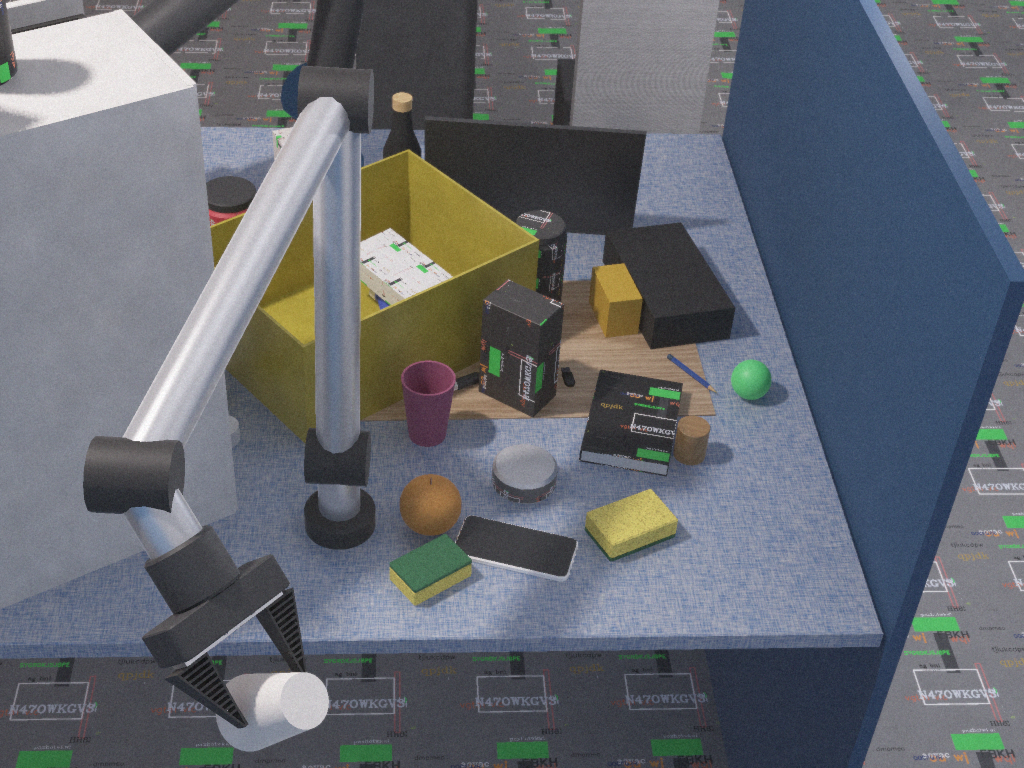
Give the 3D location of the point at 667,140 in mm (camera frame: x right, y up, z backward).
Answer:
(279, 436, -2619)

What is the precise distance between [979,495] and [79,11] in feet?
7.367

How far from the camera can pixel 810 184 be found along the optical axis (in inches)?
82.46

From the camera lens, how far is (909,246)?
1690mm

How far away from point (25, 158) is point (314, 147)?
279 millimetres

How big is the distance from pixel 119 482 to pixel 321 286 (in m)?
0.443

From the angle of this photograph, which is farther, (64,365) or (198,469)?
(198,469)

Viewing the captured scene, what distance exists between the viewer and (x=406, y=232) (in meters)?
2.313

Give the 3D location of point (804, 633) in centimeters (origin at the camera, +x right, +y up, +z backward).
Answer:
(35.1, -30.0, -175.5)

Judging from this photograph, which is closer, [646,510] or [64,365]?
[64,365]

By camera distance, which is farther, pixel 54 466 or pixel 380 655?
pixel 380 655

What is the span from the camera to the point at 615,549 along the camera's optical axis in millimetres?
1814

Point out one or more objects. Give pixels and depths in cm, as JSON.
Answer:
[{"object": "can", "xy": [524, 474], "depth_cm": 188.9}, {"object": "box", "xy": [397, 267], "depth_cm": 211.0}]

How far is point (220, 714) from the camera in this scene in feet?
4.216

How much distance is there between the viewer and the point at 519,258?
6.720 ft

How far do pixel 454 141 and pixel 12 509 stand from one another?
0.921m

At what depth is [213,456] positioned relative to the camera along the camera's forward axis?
1.778m

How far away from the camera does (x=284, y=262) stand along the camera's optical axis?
2.168 m
